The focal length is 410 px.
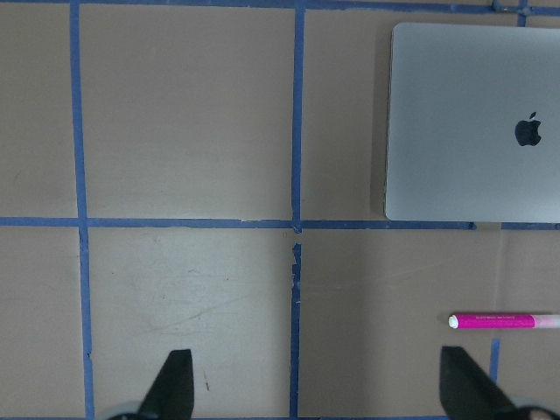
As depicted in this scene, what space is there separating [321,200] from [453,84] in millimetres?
191

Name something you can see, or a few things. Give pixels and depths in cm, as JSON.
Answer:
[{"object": "notebook", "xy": [472, 122], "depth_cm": 44.6}]

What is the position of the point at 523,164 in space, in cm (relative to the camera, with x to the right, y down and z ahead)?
(26.9, -5.2, 45.2)

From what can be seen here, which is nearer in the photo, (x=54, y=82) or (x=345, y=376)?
(x=54, y=82)

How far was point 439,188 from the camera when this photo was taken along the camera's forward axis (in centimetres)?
45.2

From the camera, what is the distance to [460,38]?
43.6cm

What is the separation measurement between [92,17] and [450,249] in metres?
0.467

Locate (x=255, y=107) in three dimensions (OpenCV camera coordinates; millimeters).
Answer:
(-29, -113, 440)

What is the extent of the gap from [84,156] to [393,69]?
34.7 cm

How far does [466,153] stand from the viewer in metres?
0.449

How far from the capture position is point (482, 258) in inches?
18.52

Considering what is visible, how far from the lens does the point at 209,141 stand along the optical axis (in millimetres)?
443

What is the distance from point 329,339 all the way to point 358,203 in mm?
161

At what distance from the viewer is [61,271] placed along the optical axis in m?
0.453

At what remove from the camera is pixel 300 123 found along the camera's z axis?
0.444 metres

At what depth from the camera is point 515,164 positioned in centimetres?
45.2
